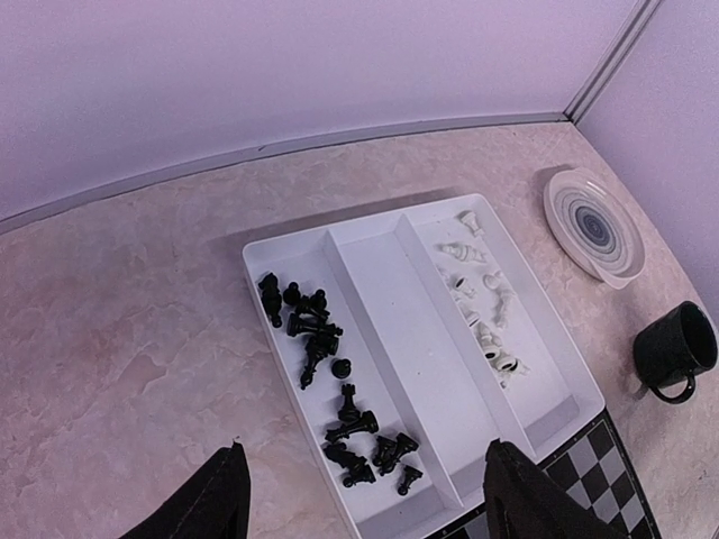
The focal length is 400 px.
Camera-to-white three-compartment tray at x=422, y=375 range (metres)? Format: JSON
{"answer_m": 0.335}
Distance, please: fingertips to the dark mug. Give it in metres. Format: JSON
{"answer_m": 0.430}
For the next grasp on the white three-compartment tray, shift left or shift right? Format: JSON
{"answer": "right"}
